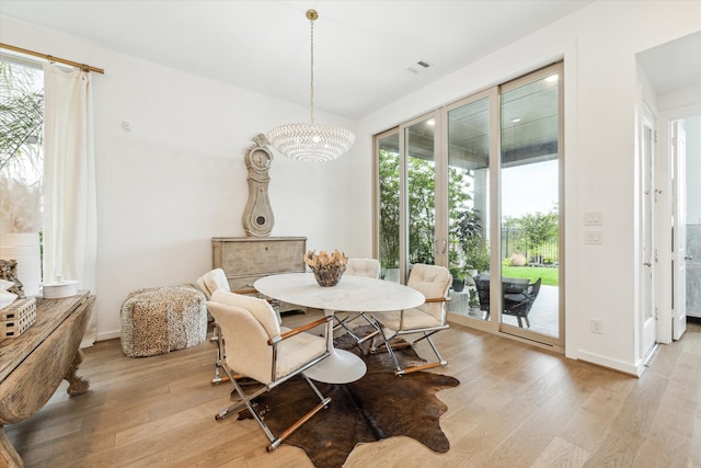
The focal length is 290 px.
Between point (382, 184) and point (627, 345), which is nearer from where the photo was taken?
point (627, 345)

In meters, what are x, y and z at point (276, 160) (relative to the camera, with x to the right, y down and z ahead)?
(-1.12, -1.12, 4.46)

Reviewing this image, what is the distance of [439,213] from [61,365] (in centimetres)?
377

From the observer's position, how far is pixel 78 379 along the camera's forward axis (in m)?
2.11

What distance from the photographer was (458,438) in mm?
1682

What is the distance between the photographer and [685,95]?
291 centimetres

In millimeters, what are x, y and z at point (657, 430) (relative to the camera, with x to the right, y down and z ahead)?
(1827, 1166, 1742)

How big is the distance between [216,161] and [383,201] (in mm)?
2625

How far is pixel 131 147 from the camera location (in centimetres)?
338

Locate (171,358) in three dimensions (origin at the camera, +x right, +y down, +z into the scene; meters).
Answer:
(-1.67, 1.17, 2.74)

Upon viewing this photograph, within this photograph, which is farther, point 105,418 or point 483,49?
point 483,49

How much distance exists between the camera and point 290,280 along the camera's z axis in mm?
2781

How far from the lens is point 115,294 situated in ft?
10.7

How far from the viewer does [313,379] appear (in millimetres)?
2248

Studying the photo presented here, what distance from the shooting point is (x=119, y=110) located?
332cm

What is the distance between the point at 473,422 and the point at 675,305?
2.97 m

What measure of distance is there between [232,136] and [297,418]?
11.8 feet

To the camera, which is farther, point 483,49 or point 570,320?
point 483,49

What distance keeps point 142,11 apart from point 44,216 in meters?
2.14

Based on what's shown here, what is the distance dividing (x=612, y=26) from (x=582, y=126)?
0.80 meters

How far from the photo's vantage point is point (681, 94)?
2.92 m

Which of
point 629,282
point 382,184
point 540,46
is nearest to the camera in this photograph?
point 629,282

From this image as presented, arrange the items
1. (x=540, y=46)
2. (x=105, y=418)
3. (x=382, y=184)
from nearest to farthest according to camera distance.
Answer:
(x=105, y=418), (x=540, y=46), (x=382, y=184)
